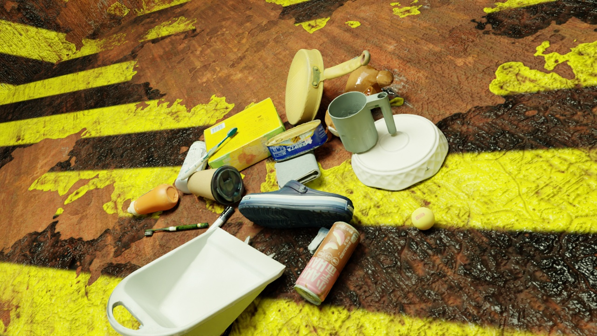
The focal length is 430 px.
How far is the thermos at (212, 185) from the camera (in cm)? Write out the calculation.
Opposite edges: (187, 185), (243, 185)
Real span parallel to the image plane ≈ 13.7 cm
Span in the image = 243 − 187 = 56 px
Depth = focal length × real span / span in the image = 430 × 13.7 / 56 = 105.2 cm
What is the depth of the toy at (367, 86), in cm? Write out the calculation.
Opposite edges: (327, 134), (390, 72)
Real span parallel to the image plane ≈ 21.1 cm
Span in the image = √((390 − 327)² + (134 − 72)²) = 88 px
Depth = focal length × real span / span in the image = 430 × 21.1 / 88 = 103.1 cm
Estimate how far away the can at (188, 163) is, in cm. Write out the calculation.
Opposite edges: (204, 141), (182, 192)
Real span parallel to the image plane ≈ 14.7 cm
Span in the image = √((204 − 182)² + (192 − 141)²) = 56 px
Depth = focal length × real span / span in the image = 430 × 14.7 / 56 = 112.9 cm
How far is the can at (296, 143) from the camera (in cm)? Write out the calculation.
Opposite edges: (270, 153), (324, 129)
Real span parallel to the image plane ≈ 14.0 cm
Span in the image = √((324 − 270)² + (153 − 129)²) = 59 px
Depth = focal length × real span / span in the image = 430 × 14.0 / 59 = 102.0 cm
